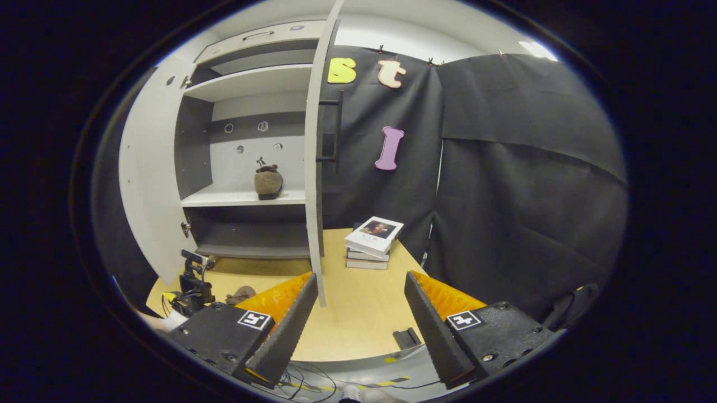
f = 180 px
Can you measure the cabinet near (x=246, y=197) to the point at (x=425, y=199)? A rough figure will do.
110 cm
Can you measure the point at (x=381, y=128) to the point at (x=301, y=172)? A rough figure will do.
62 cm
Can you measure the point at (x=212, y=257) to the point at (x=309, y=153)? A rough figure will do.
74 cm
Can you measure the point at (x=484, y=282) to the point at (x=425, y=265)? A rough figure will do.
61 cm
